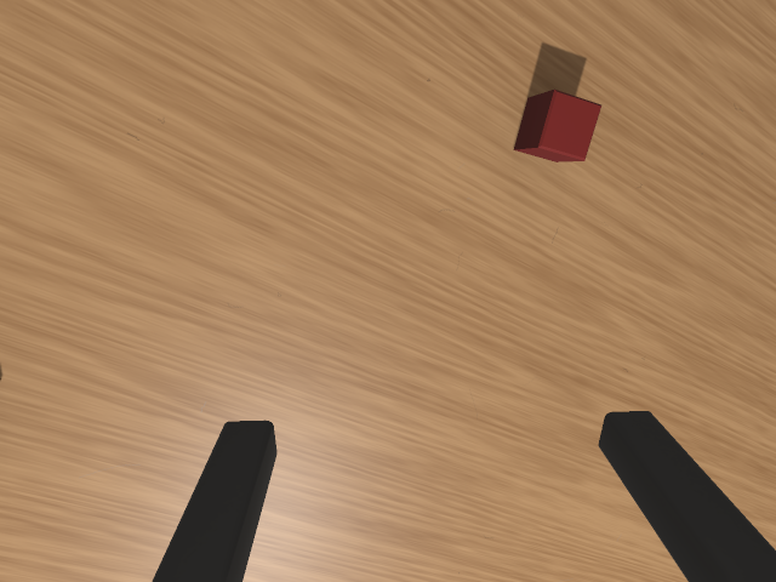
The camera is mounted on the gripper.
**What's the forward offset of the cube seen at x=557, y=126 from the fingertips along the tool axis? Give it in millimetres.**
Approx. 158 millimetres

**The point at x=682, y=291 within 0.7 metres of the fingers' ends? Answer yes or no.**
Yes

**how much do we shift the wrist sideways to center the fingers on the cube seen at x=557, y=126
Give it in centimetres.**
7.9 centimetres to the right

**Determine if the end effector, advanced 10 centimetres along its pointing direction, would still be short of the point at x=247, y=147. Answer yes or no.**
Yes

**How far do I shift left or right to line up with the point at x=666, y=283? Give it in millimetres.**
180 millimetres to the right

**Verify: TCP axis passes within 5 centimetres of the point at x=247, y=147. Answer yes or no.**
No

